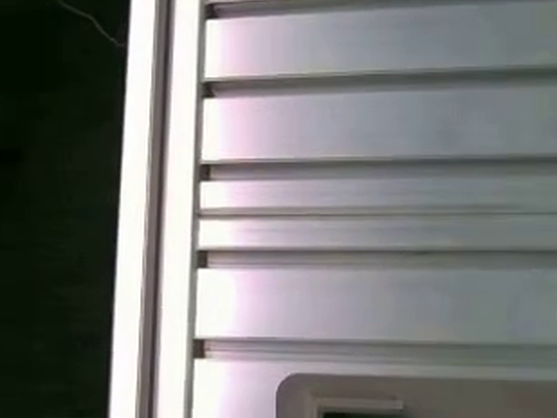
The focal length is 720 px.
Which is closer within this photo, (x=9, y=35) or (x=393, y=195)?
(x=393, y=195)

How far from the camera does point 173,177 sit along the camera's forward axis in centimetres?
32.2

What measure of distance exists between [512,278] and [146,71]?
18.4 centimetres

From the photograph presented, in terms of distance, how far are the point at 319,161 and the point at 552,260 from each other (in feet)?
0.35

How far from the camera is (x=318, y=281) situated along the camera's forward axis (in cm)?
31.2

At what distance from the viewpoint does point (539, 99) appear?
12.78 inches

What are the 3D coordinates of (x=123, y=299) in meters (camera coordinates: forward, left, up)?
(0.313, 0.069, -0.041)

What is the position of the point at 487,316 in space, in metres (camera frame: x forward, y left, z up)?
(0.311, -0.087, -0.046)

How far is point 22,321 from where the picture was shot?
114.0cm

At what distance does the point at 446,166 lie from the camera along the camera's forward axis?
319 mm

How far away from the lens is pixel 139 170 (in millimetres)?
322

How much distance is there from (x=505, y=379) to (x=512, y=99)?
119 mm

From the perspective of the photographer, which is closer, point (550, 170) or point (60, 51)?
point (550, 170)

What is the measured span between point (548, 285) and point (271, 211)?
0.12 meters

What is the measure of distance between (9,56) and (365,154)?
1.07m

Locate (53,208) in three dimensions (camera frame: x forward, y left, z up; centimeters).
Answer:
(117.6, 37.9, 0.2)

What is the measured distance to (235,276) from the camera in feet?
1.03

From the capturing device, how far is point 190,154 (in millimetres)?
322

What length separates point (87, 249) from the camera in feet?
3.82

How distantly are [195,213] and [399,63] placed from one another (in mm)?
110

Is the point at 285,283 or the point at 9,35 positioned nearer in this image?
the point at 285,283
